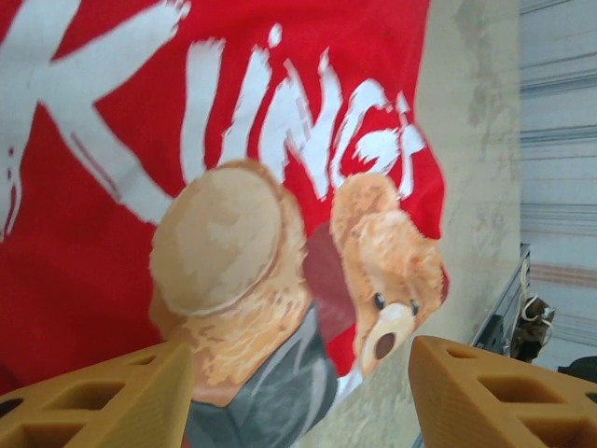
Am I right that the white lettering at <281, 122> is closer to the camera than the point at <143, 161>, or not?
no
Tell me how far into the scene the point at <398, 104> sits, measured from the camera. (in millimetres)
182 millimetres
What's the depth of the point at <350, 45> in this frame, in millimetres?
155 millimetres
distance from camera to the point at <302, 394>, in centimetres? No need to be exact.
13 centimetres
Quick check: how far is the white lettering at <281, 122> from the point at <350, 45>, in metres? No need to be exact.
0.06 metres
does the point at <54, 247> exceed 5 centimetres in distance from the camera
yes
